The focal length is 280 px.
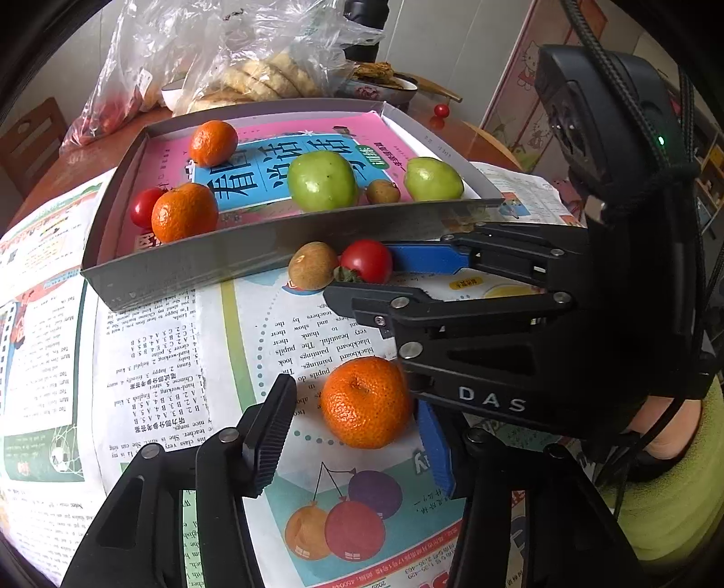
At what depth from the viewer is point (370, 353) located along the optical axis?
144 mm

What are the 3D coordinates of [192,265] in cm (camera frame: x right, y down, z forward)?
(-8.6, -2.3, 12.8)

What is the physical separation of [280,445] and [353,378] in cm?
3.8

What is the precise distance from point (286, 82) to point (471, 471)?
0.372 meters

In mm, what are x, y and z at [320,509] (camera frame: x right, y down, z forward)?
(-15, 86, 96)

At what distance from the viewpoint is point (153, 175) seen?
7.16 inches

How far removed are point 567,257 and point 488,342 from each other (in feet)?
0.226

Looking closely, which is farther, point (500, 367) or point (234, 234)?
point (234, 234)

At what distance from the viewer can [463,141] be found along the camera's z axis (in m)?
0.388

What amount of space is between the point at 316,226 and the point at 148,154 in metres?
0.228

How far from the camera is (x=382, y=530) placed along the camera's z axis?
9.4cm

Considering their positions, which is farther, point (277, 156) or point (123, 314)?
point (277, 156)

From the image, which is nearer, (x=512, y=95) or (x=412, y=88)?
(x=412, y=88)

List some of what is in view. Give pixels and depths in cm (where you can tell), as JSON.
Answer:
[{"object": "green sleeve", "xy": [670, 489]}, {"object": "orange tangerine", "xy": [366, 403], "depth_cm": 9.9}]

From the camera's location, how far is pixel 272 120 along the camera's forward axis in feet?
0.853

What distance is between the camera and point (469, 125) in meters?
0.553

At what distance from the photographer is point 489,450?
0.220 ft

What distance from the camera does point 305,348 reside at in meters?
0.138
